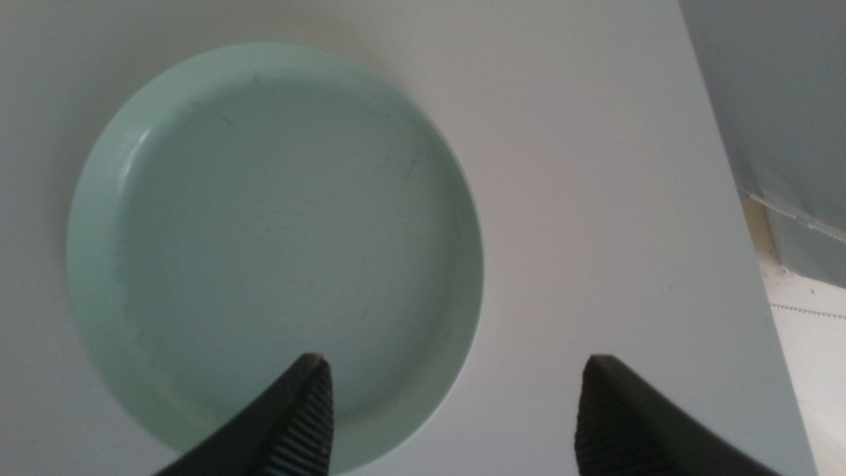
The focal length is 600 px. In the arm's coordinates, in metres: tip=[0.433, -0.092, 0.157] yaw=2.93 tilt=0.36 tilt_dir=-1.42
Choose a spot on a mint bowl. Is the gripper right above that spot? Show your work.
Mint bowl: at (271, 251)
Going straight down, the gripper lands at: (479, 310)
Offset right in the picture ≈ -0.096 m
Offset up in the picture ≈ 0.025 m
Picture right, in the arm's axes = (cos(yaw), sin(yaw)) = (cos(2.93), sin(2.93)) = (-0.978, 0.210)
Picture up, in the arm's axes = (-sin(yaw), cos(yaw)) = (-0.210, -0.978)
Move = offset right · picture right + offset up · picture up = -0.096 · (-0.978, 0.210) + 0.025 · (-0.210, -0.978) = (0.089, -0.045) m
New position = tip + move = (0.433, -0.092) + (0.089, -0.045) = (0.522, -0.137) m
Distance to move = √(0.089² + (-0.045)²) = 0.100 m
Lined up (within 0.02 m)? 0.100 ≥ 0.02, so no
